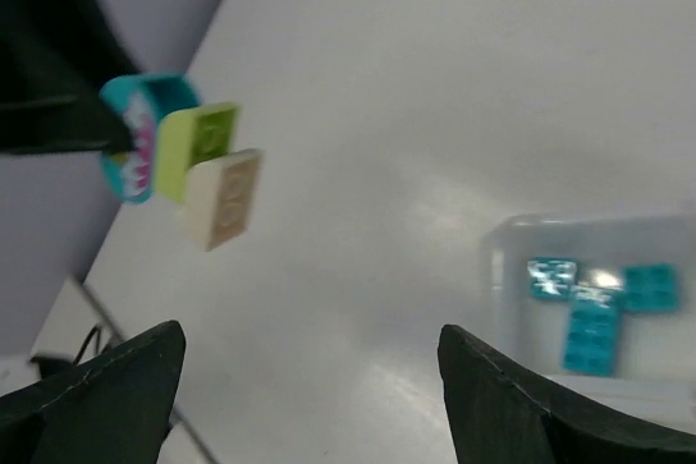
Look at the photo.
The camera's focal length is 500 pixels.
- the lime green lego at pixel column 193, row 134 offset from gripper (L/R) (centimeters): left 5.5
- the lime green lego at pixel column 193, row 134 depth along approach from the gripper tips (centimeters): 10.7
